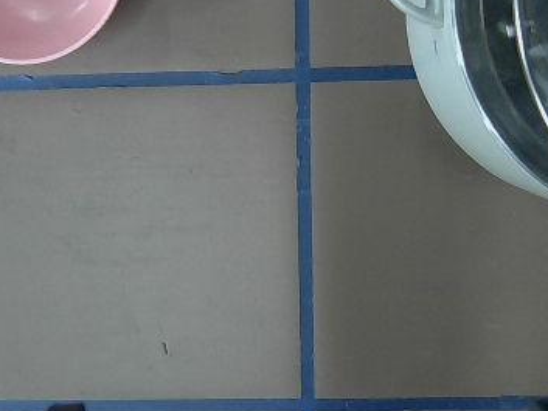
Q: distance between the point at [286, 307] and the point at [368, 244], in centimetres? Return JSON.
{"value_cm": 7.4}

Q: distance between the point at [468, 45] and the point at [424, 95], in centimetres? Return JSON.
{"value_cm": 10.0}

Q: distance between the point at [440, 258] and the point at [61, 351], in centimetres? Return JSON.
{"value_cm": 28.0}

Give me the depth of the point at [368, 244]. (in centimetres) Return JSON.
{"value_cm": 50.6}

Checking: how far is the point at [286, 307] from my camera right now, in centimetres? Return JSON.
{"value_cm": 51.7}

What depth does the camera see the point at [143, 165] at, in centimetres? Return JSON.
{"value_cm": 49.8}

